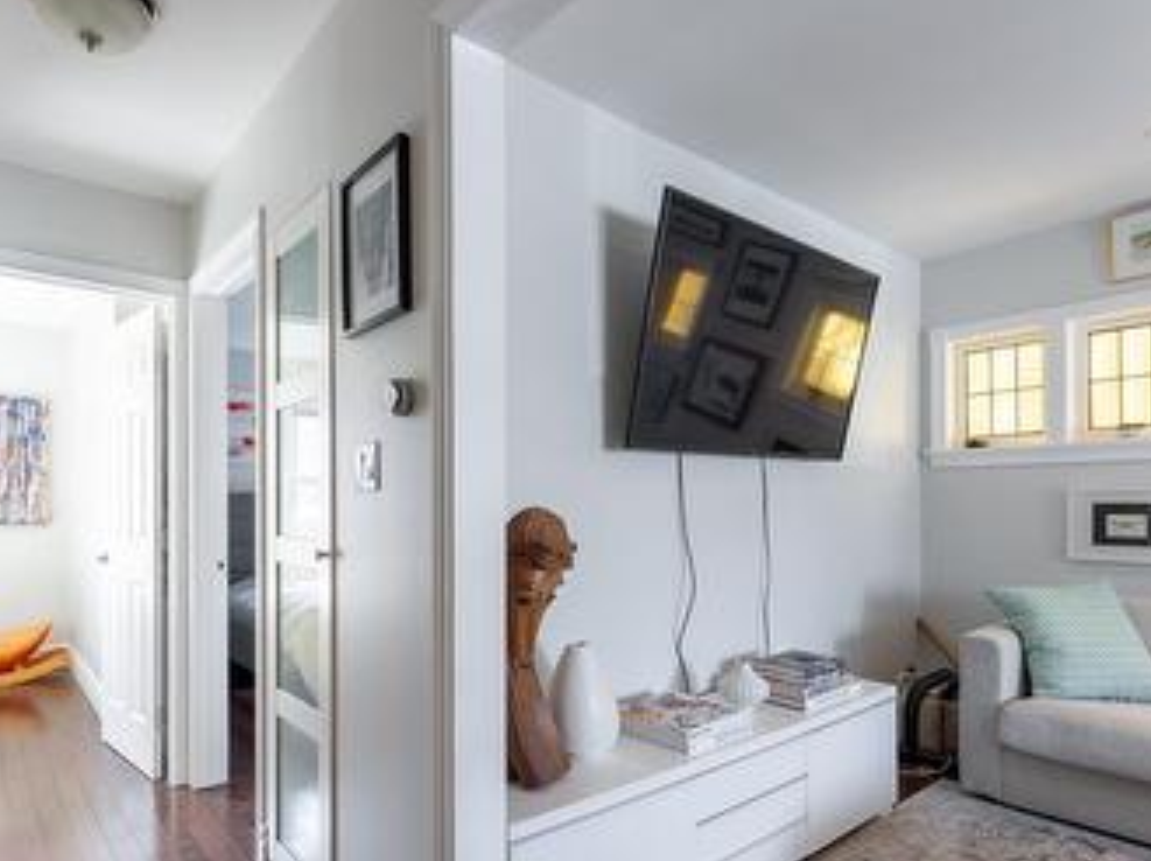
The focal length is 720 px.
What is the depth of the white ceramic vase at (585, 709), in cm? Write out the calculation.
Opposite edges: (569, 643), (598, 761)
True span ~ 33.2 cm
Apparent span = sqrt((598 - 569)**2 + (761 - 643)**2) = 122 px
Distance from the camera = focal length * true span / apparent span = 720 * 33.2 / 122 = 195.9 cm
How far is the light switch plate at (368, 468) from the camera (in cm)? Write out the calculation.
Opposite edges: (368, 440), (368, 492)
True span ~ 12.6 cm
Apparent span = 492 - 440 = 52 px
Distance from the camera = focal length * true span / apparent span = 720 * 12.6 / 52 = 174.5 cm
